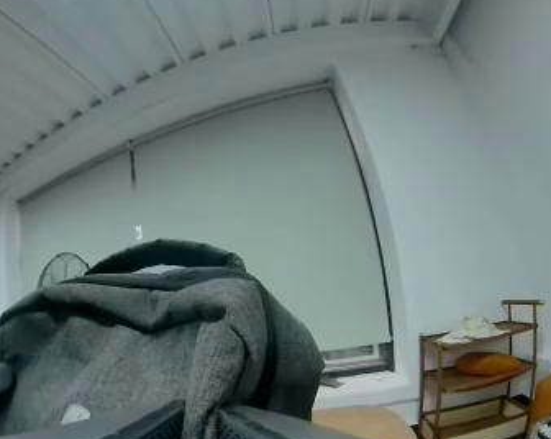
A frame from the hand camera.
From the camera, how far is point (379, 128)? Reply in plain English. The camera is 2.02 m from point (379, 128).
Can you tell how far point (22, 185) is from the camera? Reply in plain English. The camera is 2.18 m from point (22, 185).
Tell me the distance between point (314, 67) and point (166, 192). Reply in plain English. The distance is about 1.77 m.
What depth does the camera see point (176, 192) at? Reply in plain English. Roughly 2.18 m.
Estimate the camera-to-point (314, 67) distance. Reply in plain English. 2.29 m, roughly.
